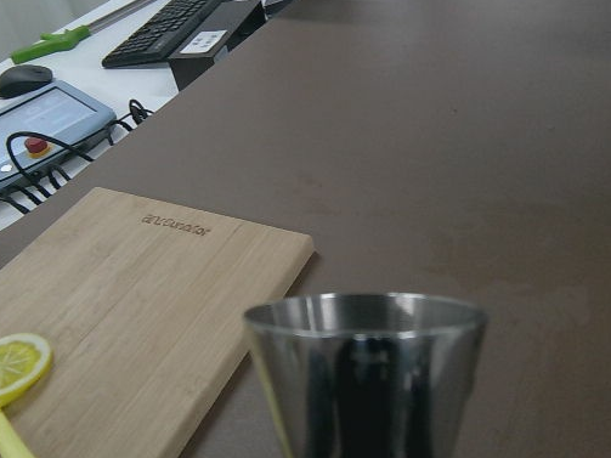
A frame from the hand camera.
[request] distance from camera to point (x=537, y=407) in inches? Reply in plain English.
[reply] In camera coordinates, point (x=537, y=407) has a depth of 12.7 inches.
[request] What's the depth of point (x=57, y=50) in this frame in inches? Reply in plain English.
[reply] Looking through the camera, point (x=57, y=50) is about 46.9 inches away.
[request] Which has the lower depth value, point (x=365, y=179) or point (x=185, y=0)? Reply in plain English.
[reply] Comparing how far point (x=365, y=179) and point (x=185, y=0) are from the camera, the nearer is point (x=365, y=179).
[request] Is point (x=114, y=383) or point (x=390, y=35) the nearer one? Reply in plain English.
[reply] Measured from the camera, the closer of point (x=114, y=383) and point (x=390, y=35) is point (x=114, y=383).
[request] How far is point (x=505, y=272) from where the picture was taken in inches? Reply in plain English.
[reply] The range from the camera to point (x=505, y=272) is 15.7 inches.
